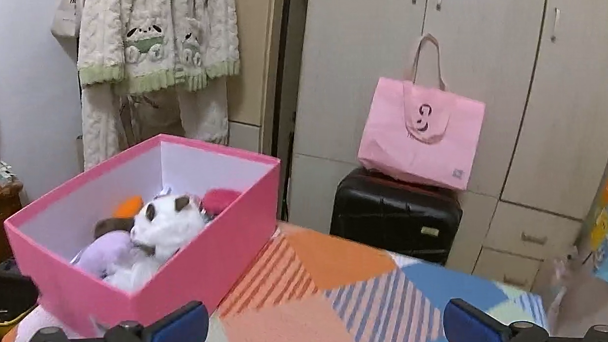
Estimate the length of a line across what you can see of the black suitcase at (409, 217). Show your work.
Physical span ≈ 34.9 cm
Opposite edges: (334, 199), (457, 230)
Apparent span = √((457 - 334)² + (230 - 199)²) = 127 px
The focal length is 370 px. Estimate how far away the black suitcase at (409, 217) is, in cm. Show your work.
Depth = focal length · physical span / apparent span = 370 · 34.9 / 127 = 101.7 cm
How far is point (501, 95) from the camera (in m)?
0.951
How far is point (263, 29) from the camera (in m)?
1.141
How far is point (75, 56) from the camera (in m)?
1.170
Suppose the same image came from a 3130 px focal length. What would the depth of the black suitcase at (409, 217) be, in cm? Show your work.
Depth = focal length · physical span / apparent span = 3130 · 34.9 / 127 = 860.1 cm
